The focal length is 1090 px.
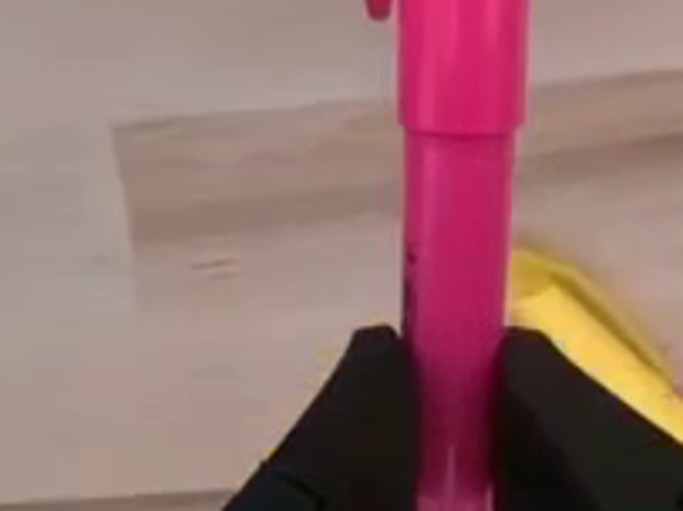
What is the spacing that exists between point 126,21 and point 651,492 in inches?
7.21

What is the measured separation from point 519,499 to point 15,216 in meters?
0.18

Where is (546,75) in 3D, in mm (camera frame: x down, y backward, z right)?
(-38, -230, 44)

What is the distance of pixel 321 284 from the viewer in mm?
247

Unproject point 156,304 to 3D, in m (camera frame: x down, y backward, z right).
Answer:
(0.011, -0.250, -0.042)

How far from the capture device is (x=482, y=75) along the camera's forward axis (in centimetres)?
9.3

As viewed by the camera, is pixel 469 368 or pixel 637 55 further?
pixel 637 55

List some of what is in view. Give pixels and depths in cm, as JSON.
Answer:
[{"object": "pink marker", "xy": [459, 92], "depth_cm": 9.4}, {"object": "barrel", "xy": [452, 307], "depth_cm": 9.9}]

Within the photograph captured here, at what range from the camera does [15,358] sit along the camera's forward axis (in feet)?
0.84

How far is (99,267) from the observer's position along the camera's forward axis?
248mm

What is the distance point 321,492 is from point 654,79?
0.18 meters

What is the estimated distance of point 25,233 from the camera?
246 millimetres

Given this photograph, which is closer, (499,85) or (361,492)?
(361,492)

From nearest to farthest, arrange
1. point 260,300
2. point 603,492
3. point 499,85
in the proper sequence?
point 603,492 < point 499,85 < point 260,300

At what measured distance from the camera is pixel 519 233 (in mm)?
241

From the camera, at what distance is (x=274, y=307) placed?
249 mm

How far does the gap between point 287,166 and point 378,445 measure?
16.3 cm

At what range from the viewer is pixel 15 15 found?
0.23 m
